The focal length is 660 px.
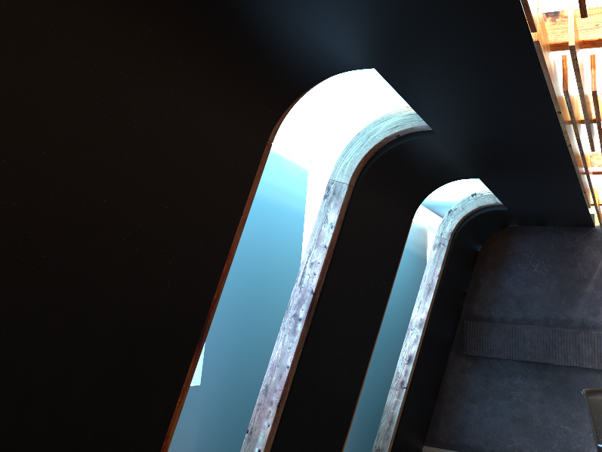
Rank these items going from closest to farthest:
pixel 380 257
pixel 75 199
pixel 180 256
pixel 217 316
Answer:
1. pixel 75 199
2. pixel 180 256
3. pixel 217 316
4. pixel 380 257

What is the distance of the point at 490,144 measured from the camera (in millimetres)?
5081

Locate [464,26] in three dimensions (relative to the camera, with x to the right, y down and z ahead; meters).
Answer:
(0.77, -0.93, 3.02)

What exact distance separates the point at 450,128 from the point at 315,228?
1291 mm

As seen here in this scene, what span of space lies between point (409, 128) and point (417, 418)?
16.3 ft

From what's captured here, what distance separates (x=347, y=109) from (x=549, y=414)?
513cm

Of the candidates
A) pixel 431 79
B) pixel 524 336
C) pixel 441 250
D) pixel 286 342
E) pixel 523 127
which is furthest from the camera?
pixel 524 336

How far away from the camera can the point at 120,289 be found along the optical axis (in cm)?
317

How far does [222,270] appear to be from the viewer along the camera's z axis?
153 inches

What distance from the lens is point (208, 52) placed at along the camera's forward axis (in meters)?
3.09

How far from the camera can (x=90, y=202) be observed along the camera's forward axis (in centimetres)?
283

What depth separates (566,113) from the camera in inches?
165

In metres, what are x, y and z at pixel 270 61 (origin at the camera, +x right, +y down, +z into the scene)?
(-0.16, -0.86, 3.41)

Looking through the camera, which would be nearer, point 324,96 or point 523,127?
point 523,127

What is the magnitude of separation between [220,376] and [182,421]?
559 mm

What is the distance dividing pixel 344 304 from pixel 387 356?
14.3ft

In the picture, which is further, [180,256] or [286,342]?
[286,342]

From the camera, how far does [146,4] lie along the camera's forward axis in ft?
8.66

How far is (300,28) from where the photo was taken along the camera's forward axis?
3.18m

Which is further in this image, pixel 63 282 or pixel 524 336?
pixel 524 336

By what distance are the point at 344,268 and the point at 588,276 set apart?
4860mm

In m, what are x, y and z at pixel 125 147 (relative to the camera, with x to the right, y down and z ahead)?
(-0.77, -0.35, 2.90)

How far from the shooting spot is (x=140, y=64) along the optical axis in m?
2.81
